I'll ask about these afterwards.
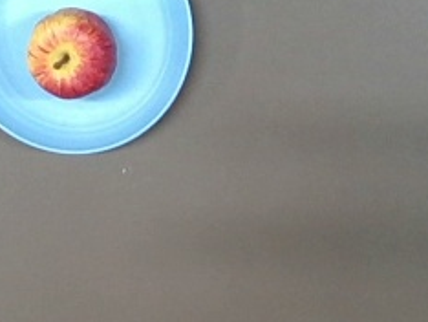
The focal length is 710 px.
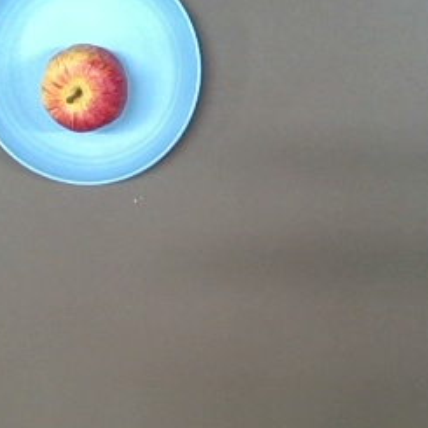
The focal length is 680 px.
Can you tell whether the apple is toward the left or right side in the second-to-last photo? left
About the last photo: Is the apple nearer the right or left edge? left
